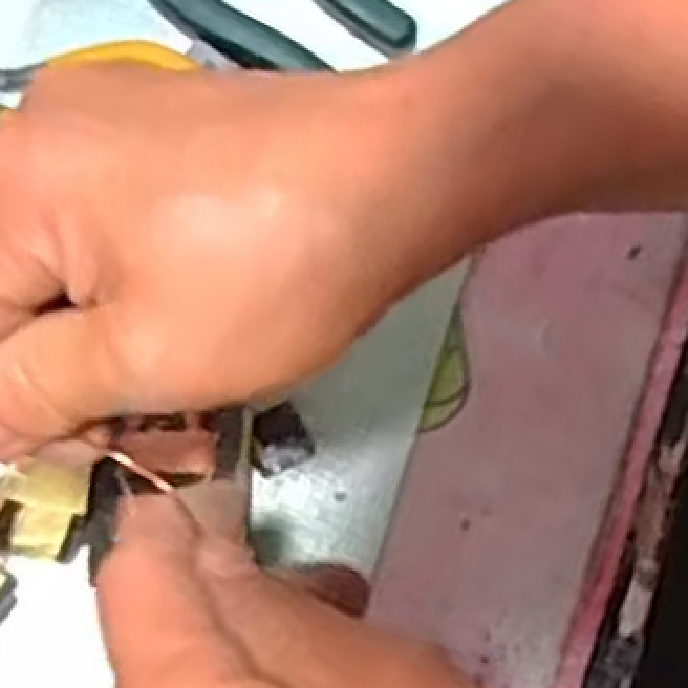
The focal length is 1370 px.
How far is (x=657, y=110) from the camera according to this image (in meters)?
0.256

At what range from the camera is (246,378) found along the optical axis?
25.5cm

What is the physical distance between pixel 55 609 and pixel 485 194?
0.834 feet

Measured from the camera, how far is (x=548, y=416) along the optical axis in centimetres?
46.4

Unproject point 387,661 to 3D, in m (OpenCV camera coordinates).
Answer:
(0.008, 0.059, 0.264)

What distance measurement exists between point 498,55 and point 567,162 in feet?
0.078

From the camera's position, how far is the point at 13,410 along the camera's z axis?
275 mm

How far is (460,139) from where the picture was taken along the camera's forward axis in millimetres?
250

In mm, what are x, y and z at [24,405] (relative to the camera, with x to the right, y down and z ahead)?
(-64, 12, 274)

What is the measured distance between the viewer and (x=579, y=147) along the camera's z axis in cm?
25.6

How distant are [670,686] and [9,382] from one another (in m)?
0.546

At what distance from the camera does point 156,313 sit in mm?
249

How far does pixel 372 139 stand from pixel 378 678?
9.9 centimetres

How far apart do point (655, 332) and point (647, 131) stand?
21.6cm

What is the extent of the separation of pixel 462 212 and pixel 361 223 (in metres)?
0.019

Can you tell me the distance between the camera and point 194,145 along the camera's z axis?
253 millimetres

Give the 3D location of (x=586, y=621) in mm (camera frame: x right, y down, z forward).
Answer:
(77, 88, 453)

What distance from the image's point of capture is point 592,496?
0.459 meters
